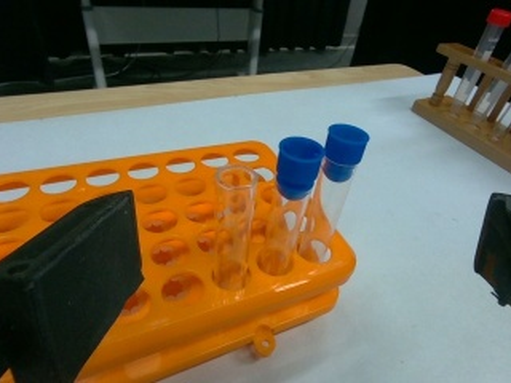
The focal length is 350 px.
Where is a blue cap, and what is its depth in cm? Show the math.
Location: (301, 150)
Edge pixels: (294, 198), (303, 137)
Span in pixels = sqrt((303 - 294)^2 + (198 - 137)^2) = 62 px
Physical span: about 2.2 cm
Distance = focal length * physical span / span in pixels = 350 * 2.2 / 62 = 12.4 cm
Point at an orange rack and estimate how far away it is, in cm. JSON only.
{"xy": [189, 321], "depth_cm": 14.3}
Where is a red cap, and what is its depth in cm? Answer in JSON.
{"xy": [502, 16], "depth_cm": 34.1}
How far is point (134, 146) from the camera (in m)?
0.308
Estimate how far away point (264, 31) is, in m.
2.233
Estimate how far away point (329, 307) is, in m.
0.189
